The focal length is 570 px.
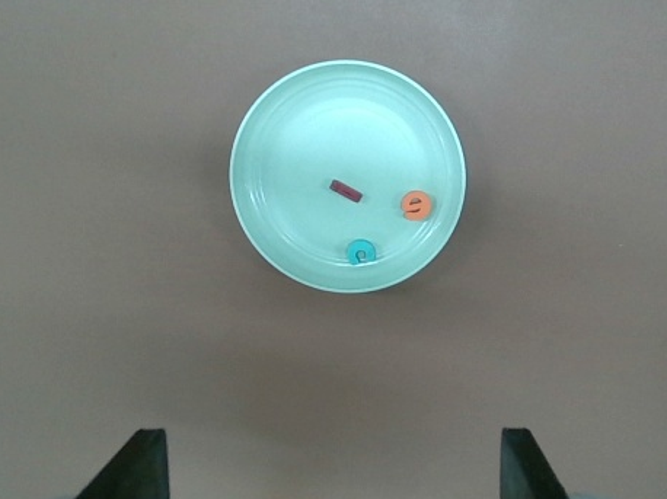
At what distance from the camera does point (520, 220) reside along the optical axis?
0.492 meters

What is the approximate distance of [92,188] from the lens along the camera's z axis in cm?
51.7

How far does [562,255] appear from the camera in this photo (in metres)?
0.498

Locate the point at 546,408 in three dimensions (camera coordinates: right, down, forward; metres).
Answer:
(0.210, 0.156, 0.546)

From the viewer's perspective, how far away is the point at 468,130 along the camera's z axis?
1.550ft

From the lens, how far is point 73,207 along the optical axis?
52.3cm

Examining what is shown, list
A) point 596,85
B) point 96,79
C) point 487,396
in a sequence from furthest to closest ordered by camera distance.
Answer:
1. point 487,396
2. point 96,79
3. point 596,85

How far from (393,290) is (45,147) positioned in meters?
0.335

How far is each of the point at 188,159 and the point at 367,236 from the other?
171mm

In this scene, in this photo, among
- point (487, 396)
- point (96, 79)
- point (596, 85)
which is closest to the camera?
point (596, 85)

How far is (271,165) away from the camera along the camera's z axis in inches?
19.24

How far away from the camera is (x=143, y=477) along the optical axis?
140mm

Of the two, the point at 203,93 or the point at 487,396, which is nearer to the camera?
the point at 203,93

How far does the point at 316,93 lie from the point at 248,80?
0.060 metres

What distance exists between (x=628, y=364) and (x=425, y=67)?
1.113 feet

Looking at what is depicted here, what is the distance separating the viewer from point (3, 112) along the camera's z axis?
0.503 metres

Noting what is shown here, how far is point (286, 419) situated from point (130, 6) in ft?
1.323

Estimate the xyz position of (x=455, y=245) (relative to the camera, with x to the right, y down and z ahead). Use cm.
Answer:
(11.0, -0.4, 50.4)

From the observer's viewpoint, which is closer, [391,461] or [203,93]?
[203,93]

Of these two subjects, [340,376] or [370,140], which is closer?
[370,140]

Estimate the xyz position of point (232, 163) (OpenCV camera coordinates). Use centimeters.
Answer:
(-8.3, -7.1, 47.0)

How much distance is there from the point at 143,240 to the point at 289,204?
14.1 cm

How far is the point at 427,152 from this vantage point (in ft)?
1.555
